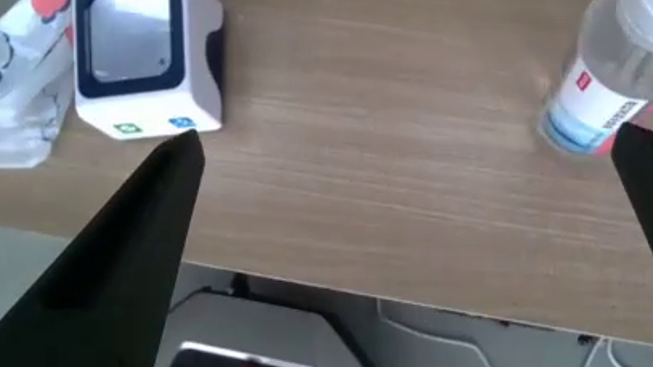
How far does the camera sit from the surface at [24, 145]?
0.444m
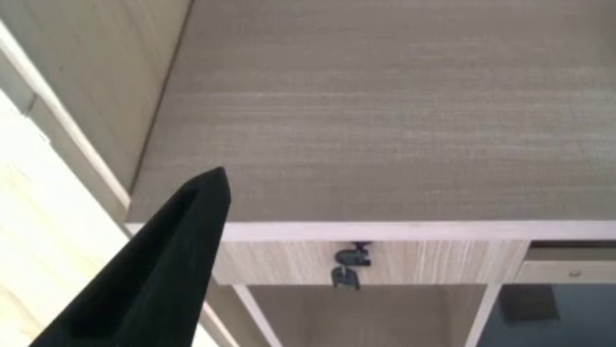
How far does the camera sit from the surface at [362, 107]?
0.449m
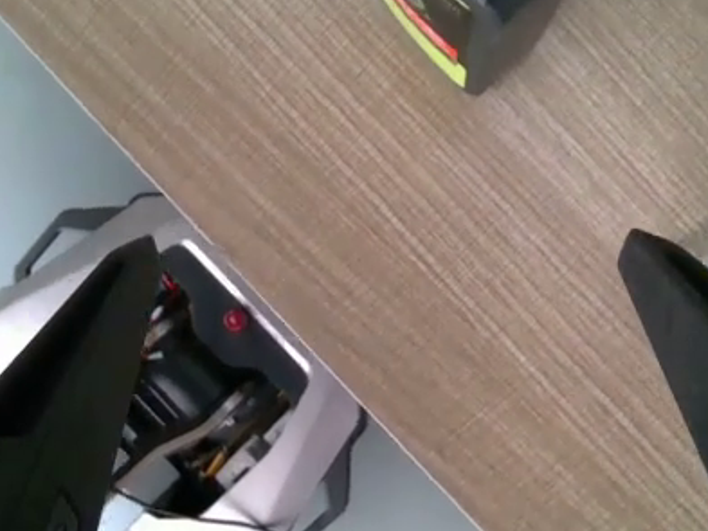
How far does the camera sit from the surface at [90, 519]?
0.085m
